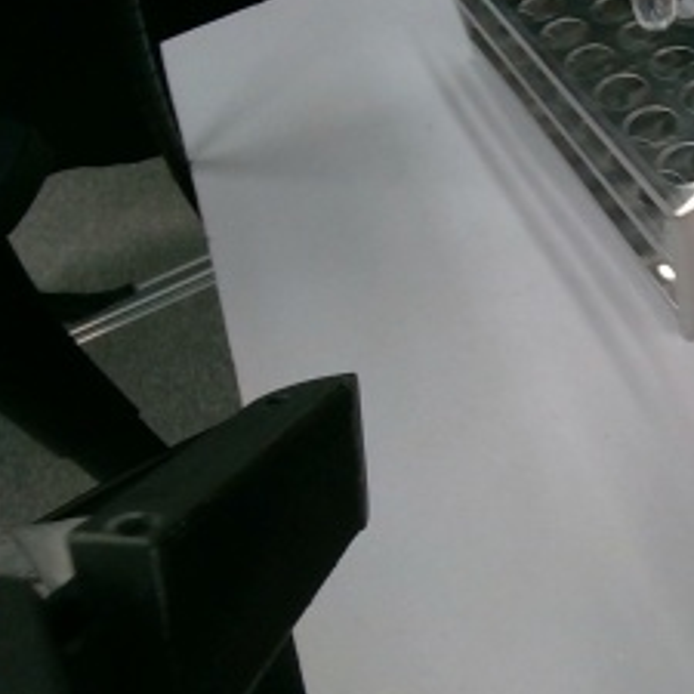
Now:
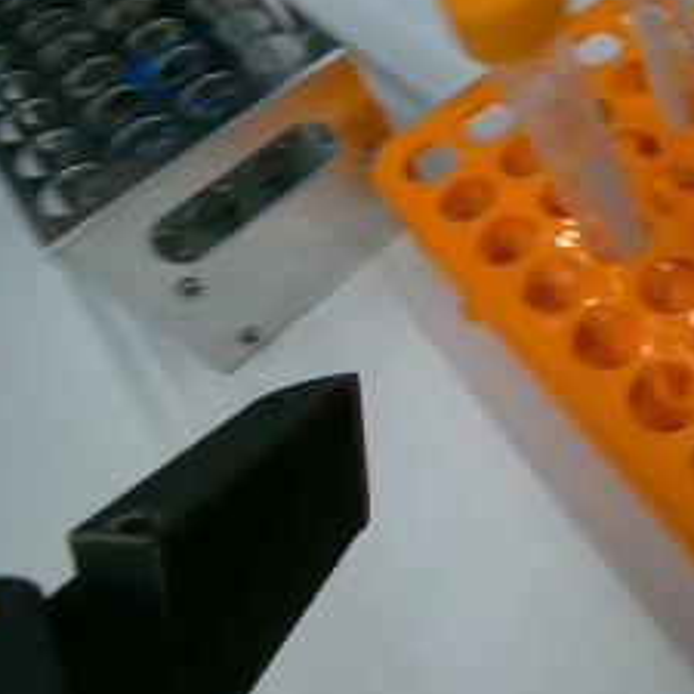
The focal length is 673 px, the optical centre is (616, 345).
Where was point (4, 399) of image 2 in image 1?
[475, 313]
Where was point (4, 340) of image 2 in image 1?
[468, 261]
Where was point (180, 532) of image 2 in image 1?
on the gripper
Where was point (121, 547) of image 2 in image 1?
on the gripper
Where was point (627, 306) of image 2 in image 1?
out of view
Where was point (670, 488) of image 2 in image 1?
out of view
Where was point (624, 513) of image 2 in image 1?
out of view
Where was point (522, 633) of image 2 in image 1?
out of view
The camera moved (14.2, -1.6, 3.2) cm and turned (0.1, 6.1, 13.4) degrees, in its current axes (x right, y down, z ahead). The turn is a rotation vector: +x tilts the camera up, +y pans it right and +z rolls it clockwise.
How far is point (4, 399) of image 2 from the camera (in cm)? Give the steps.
In image 1: (475, 313)
Lens distortion: small
Without the rotation = (475, 313) rotated by (-0.1, -6.1, -13.4) degrees = (395, 356)
Shift in x = 395 - 4 = 391 px
Pixels from centre = 395 - 616 = -221 px
Depth = (focal length * move right - pixels from centre * move ahead) / shift = (673 * 14.2 - (-221) * 3.2) / 391 = (9556.6 - (-707.2)) / 391 = 10263.8 / 391 = 26.3 cm
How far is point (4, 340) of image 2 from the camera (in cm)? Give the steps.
In image 1: (468, 261)
Lens distortion: small
Without the rotation = (468, 261) rotated by (-0.1, -6.1, -13.4) degrees = (375, 306)
Shift in x = 375 - 4 = 371 px
Pixels from centre = 375 - 616 = -241 px
Depth = (focal length * move right - pixels from centre * move ahead) / shift = (673 * 14.2 - (-241) * 3.2) / 371 = (9556.6 - (-771.2)) / 371 = 10327.8 / 371 = 27.8 cm
